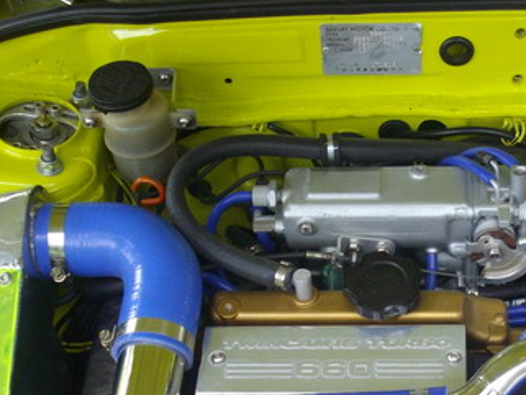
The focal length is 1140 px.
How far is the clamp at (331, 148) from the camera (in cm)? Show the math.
Edge pixels: (331, 134), (333, 166)
True size ≈ 2.9 cm
Apparent size = √((333 − 331)² + (166 − 134)²) = 32 px
Distance = focal length × true size ÷ apparent size = 1140 × 2.9 ÷ 32 = 103.3 cm
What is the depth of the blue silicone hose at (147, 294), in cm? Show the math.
Edge pixels: (29, 269), (200, 269)
True size ≈ 13.1 cm
Apparent size = 200 − 29 = 171 px
Distance = focal length × true size ÷ apparent size = 1140 × 13.1 ÷ 171 = 87.3 cm
